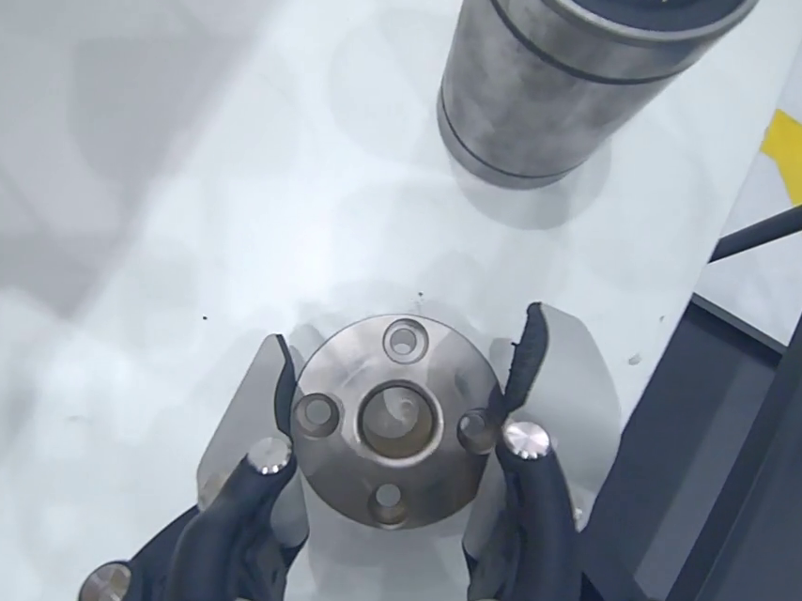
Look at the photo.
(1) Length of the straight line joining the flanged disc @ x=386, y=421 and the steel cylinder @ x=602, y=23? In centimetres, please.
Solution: Just about 9.1 centimetres.
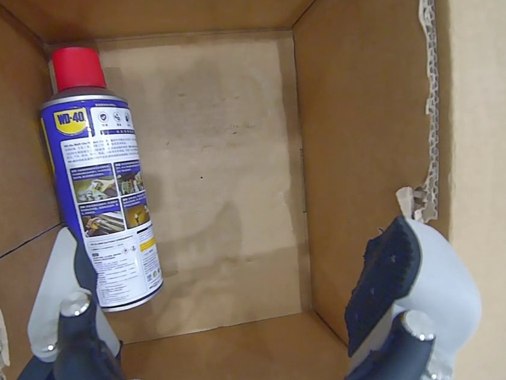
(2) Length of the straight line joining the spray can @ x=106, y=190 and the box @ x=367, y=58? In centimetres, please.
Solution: Just about 19.2 centimetres.
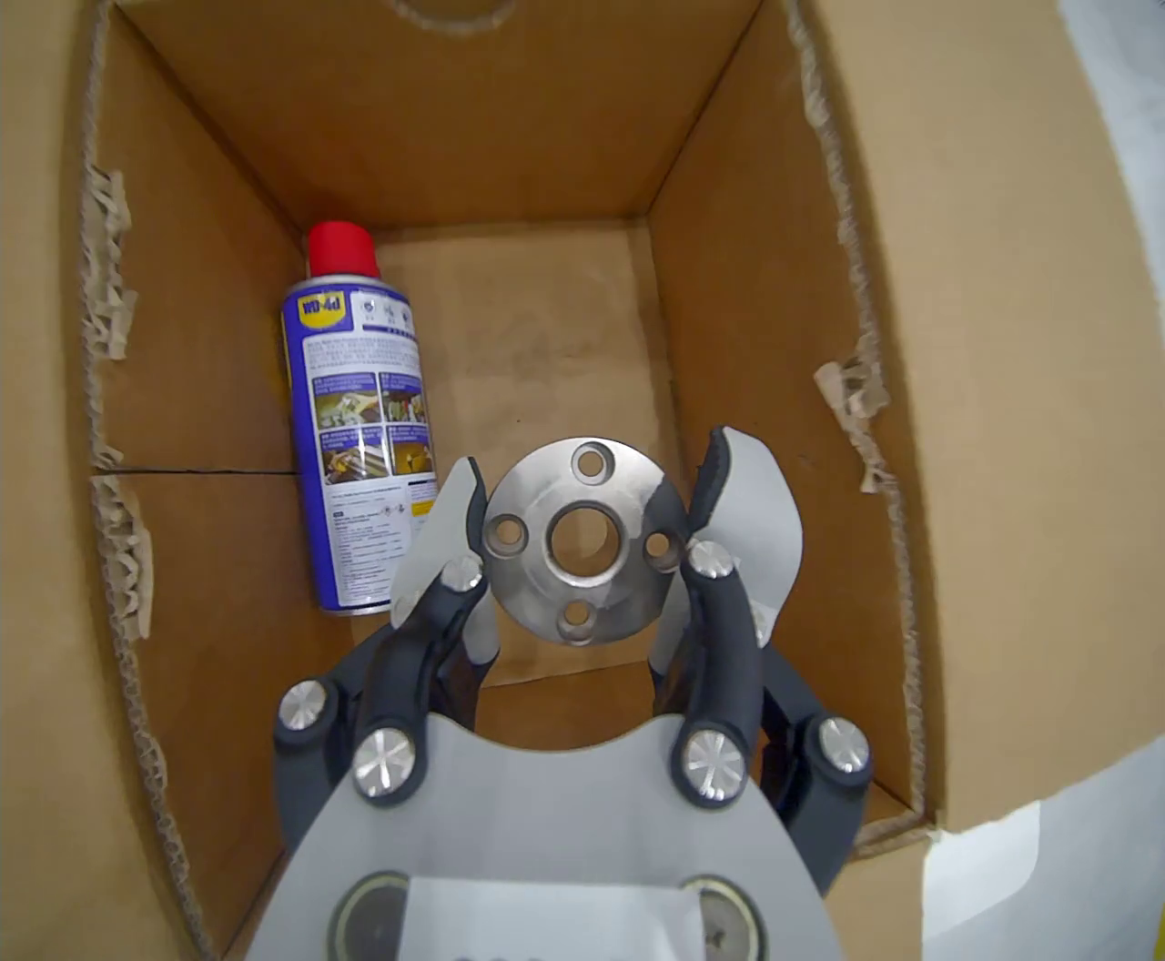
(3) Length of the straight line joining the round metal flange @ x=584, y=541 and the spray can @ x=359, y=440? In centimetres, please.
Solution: Just about 14.1 centimetres.
